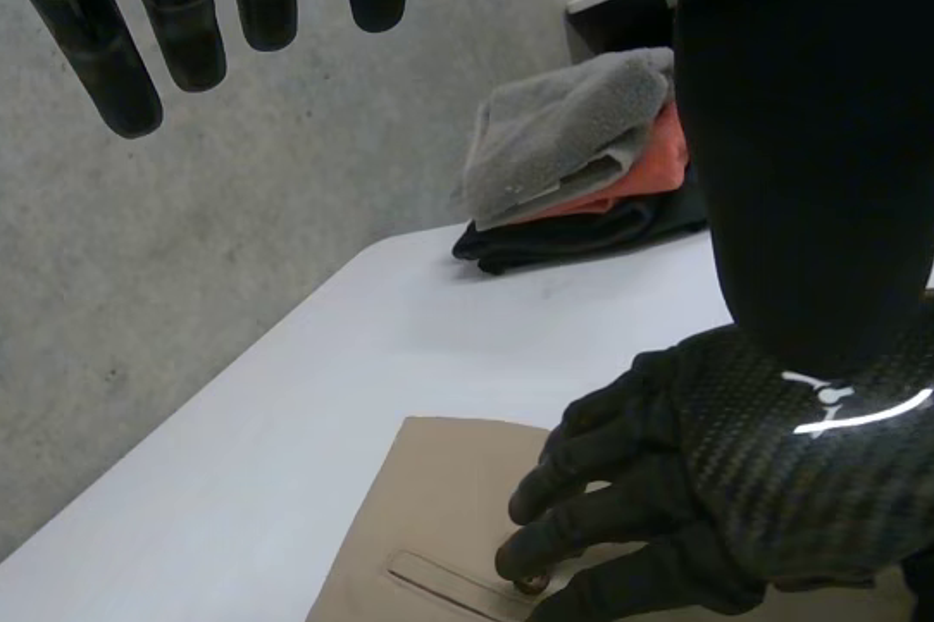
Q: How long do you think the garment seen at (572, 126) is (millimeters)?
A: 189 mm
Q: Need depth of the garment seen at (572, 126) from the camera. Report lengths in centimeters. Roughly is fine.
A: 57 cm
